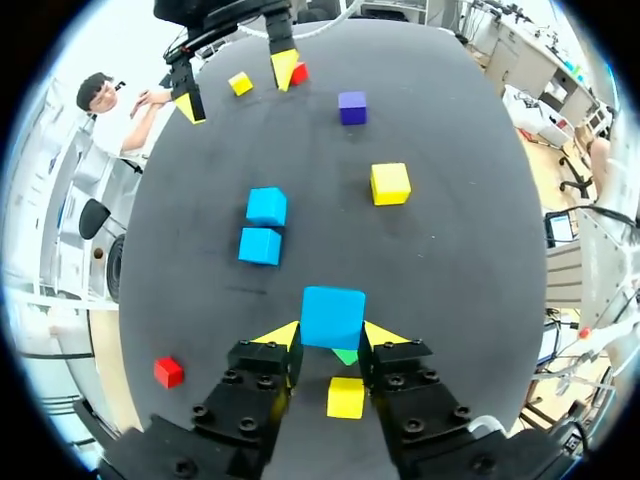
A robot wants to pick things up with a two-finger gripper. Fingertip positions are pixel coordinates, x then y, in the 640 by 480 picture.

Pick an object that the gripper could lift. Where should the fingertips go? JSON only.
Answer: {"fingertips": [[332, 114], [373, 112]]}

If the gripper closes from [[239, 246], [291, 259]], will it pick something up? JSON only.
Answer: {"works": true}

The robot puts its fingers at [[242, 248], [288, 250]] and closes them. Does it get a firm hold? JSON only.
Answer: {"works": true}

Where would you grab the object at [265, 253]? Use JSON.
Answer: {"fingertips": [[235, 254], [298, 242]]}

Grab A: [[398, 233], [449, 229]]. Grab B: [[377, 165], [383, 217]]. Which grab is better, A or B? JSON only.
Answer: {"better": "B", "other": "misses"}

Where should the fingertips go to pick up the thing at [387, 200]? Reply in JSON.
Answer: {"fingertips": [[361, 191], [413, 186]]}

